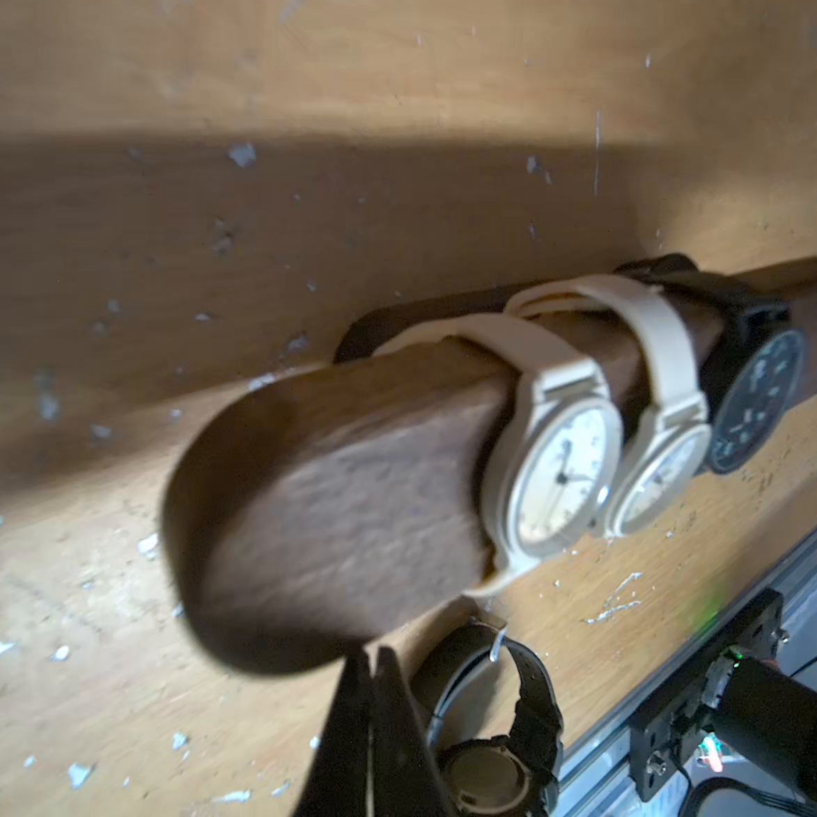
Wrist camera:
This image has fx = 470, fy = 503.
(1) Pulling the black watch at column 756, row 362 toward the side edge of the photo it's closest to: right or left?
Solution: right
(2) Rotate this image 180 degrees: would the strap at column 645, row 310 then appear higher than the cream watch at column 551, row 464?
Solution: no
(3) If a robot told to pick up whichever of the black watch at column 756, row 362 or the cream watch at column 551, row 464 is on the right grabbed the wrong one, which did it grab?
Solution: the cream watch
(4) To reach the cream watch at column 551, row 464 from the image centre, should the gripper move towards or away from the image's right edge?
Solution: towards
